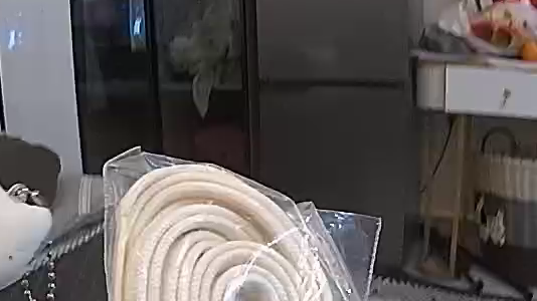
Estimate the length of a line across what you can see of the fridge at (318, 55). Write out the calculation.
Physical span ≈ 47.6 cm
Edges: (254, 55), (409, 55)
Span in pixels = 409 - 254 = 155 px
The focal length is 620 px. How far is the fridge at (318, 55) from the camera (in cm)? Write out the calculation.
Depth = focal length * physical span / span in pixels = 620 * 47.6 / 155 = 190.4 cm
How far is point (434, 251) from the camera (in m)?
2.067
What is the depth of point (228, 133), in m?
2.138
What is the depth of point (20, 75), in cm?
237.8
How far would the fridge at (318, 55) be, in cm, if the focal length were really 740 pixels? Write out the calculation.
Depth = focal length * physical span / span in pixels = 740 * 47.6 / 155 = 227.3 cm
